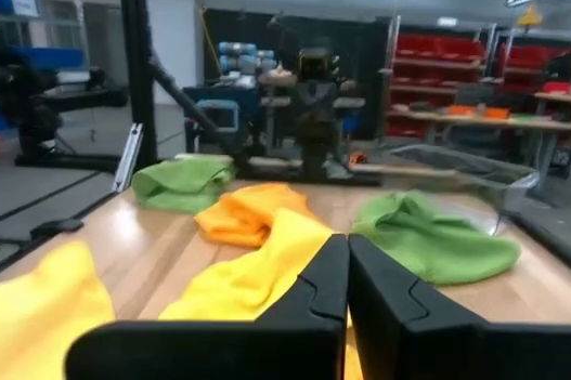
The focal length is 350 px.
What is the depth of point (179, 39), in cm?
449.9
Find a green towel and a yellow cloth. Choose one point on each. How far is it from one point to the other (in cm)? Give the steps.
Green towel: at (433, 243), depth ~ 49.3 cm
Yellow cloth: at (30, 313), depth ~ 26.9 cm
Difference in the image plane ~ 38.6 cm
Depth difference = 49.3 - 26.9 = 22.4 cm
Distance = sqrt(difference in the image plane**2 + depth difference**2) = sqrt(38.6**2 + 22.4**2) = 44.6 cm
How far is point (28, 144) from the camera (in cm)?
73.4
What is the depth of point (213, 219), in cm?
51.9
